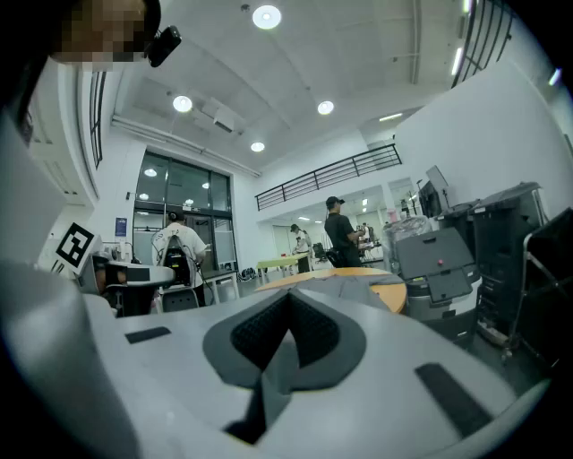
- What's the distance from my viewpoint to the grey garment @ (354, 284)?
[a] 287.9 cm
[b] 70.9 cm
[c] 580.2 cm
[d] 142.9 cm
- [b] 70.9 cm
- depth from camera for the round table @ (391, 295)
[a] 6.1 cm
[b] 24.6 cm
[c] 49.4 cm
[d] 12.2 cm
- [c] 49.4 cm
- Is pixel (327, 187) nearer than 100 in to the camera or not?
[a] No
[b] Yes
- [a] No
